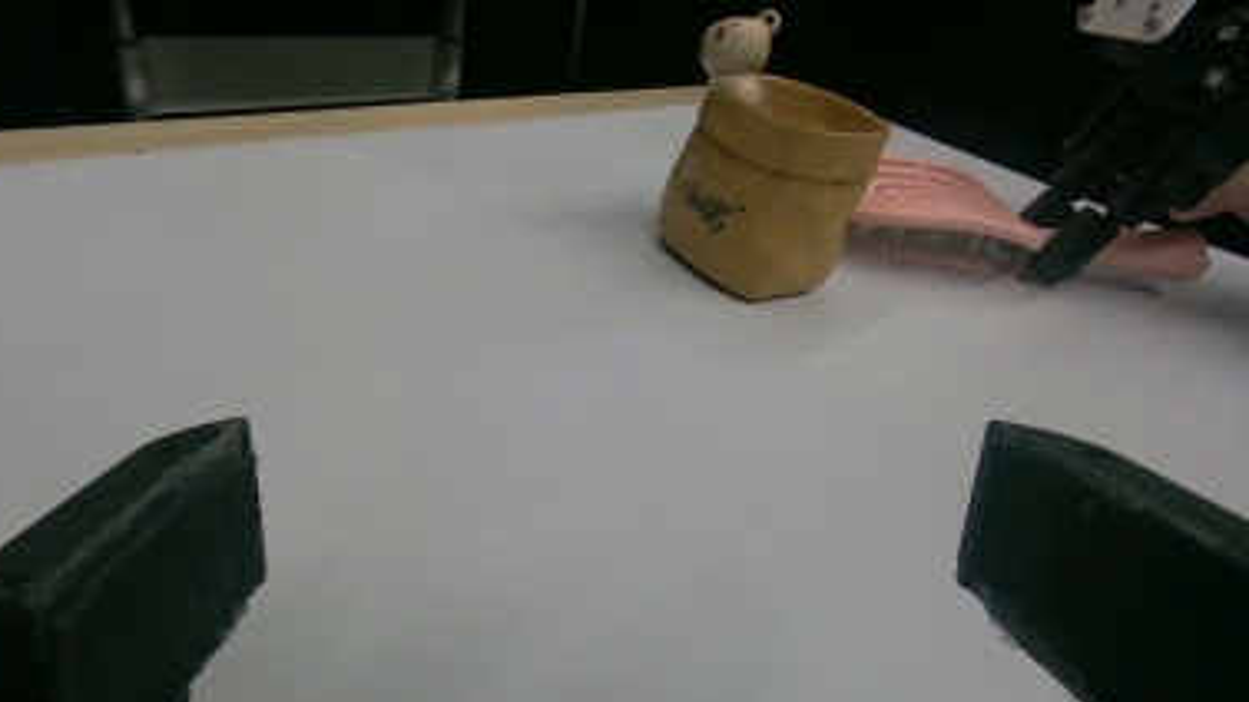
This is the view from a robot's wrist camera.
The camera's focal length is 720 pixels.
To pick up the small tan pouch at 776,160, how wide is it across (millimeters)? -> Maybe 75 mm.
